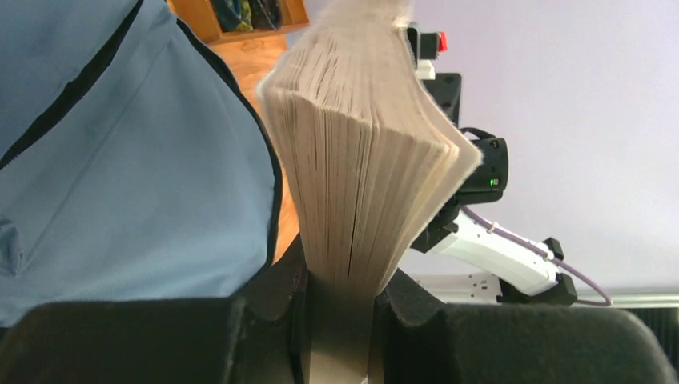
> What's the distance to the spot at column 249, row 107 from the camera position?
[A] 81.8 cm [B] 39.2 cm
[B] 39.2 cm
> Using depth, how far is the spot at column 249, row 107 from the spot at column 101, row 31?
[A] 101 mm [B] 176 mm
[B] 176 mm
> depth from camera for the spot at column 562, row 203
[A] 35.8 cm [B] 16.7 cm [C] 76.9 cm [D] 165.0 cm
[C] 76.9 cm
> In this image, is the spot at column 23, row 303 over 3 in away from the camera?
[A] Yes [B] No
[A] Yes
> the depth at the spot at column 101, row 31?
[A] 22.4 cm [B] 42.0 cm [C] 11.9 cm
[A] 22.4 cm
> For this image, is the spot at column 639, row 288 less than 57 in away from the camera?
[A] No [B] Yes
[B] Yes
